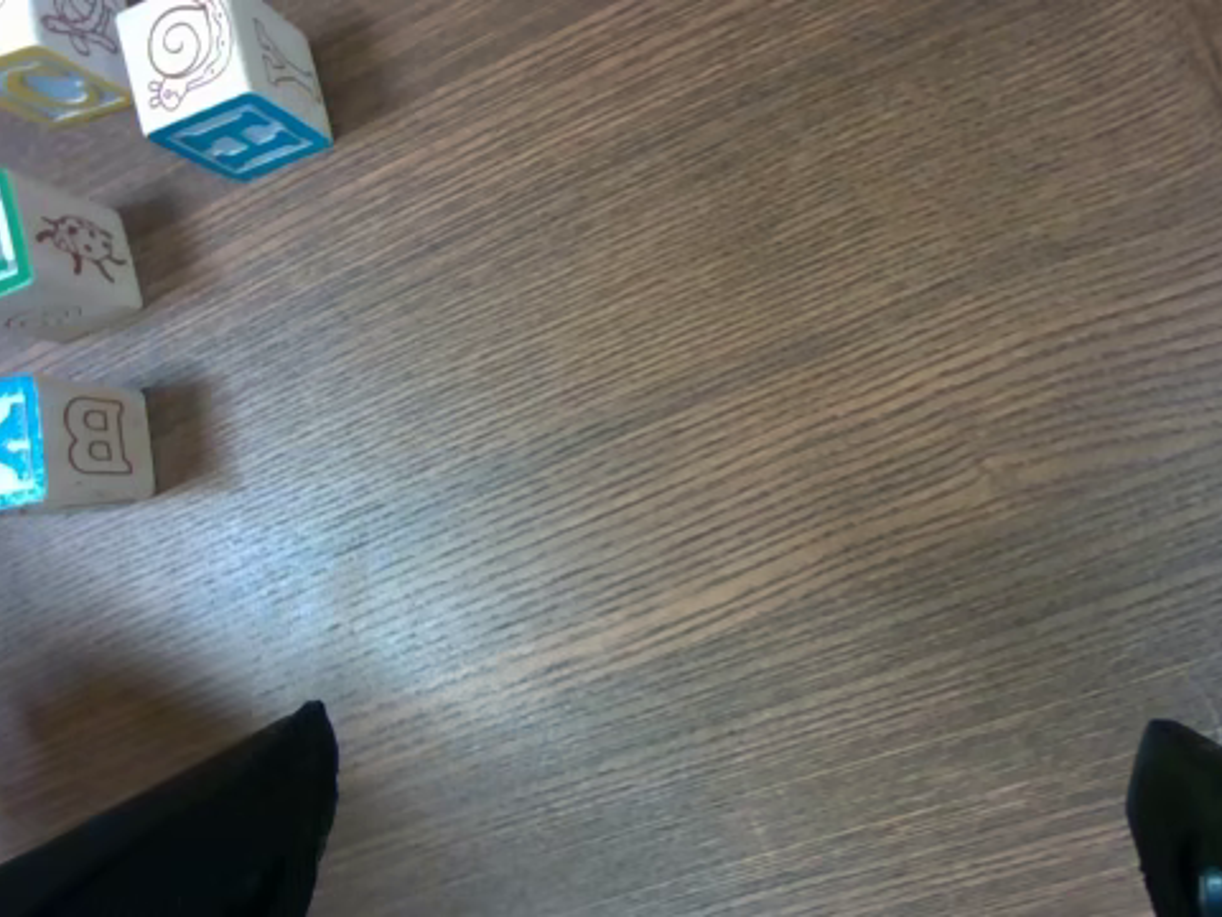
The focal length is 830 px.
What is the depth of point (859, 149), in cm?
19.4
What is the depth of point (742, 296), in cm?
19.6
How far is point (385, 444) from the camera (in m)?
0.208
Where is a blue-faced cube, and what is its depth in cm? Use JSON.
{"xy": [42, 441], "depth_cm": 18.8}
